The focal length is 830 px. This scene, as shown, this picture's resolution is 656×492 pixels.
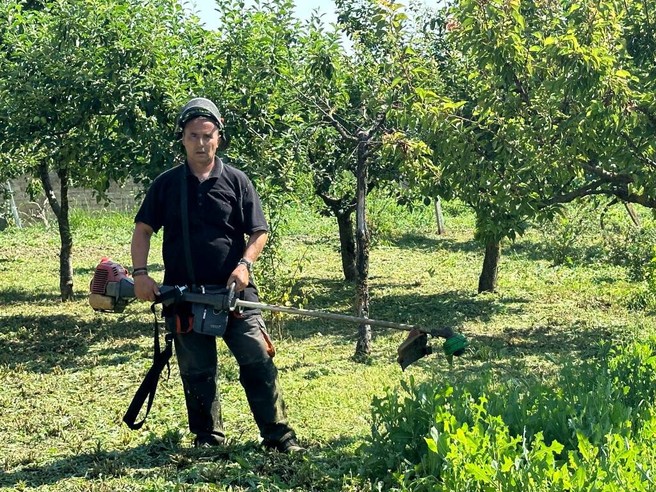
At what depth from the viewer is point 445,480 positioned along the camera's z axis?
132 inches

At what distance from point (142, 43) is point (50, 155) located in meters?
1.76

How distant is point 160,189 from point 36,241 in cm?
1323

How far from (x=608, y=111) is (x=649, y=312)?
185 inches

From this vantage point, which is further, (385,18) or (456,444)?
(385,18)

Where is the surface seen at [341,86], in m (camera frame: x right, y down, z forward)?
(0.14, -1.67, 8.70)

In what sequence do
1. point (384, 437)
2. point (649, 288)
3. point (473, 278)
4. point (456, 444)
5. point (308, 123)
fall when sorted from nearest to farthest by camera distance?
point (456, 444) < point (384, 437) < point (308, 123) < point (649, 288) < point (473, 278)

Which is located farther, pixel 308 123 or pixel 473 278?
pixel 473 278

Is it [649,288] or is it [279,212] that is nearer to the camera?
[279,212]

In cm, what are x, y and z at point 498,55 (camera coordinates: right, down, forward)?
(122, -137, 596)

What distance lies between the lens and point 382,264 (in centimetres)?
1482

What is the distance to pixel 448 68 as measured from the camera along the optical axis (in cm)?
988

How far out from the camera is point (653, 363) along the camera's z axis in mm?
4566

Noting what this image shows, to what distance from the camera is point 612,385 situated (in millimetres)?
4430

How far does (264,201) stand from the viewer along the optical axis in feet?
24.6

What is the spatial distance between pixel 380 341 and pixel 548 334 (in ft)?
6.09

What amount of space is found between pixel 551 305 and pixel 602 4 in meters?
5.71

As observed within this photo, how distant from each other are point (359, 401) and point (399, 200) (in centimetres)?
540

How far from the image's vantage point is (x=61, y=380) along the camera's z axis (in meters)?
7.10

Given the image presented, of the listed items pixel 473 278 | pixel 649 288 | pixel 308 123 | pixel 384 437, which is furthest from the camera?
pixel 473 278

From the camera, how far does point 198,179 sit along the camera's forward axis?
4695 millimetres

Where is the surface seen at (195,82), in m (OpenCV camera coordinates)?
(-1.32, -1.62, 8.22)

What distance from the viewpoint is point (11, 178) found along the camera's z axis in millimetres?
11289
